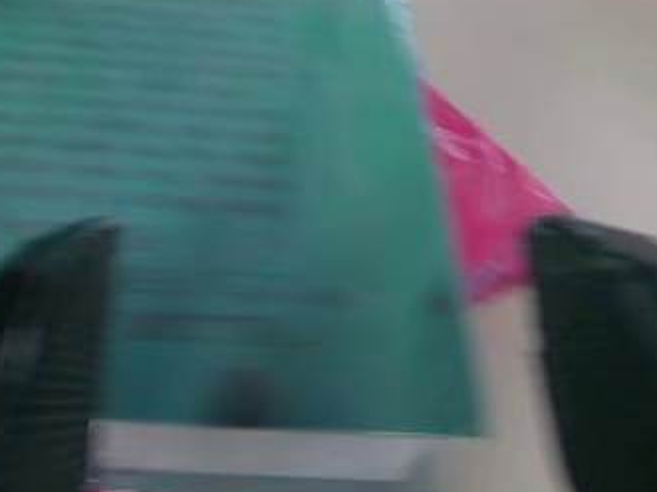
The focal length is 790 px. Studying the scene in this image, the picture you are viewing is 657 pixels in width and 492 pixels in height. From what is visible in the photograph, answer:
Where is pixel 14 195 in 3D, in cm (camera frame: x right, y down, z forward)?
(-5.4, -0.8, 12.9)

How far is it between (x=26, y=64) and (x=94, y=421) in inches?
3.65

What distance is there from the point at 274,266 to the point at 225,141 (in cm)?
3.0

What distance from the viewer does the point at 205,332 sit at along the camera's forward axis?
119 millimetres

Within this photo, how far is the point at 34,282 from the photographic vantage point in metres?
0.07

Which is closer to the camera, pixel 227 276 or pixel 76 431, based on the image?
pixel 76 431

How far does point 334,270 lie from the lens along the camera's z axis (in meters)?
0.13

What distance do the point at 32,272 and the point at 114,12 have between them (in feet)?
0.34

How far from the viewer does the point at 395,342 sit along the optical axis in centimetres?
12.7

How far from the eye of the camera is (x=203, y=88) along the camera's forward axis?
15.5 centimetres

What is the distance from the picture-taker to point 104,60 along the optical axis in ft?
0.51

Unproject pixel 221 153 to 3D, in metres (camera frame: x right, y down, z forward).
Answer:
(-0.020, -0.017, 0.145)

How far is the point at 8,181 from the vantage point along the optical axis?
0.429 feet

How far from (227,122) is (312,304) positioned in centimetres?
4.4

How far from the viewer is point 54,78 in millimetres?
148

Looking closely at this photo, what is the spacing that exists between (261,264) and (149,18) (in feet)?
0.23

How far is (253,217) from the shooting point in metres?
0.14

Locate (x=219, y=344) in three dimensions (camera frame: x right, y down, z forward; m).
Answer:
(-0.017, 0.015, 0.119)
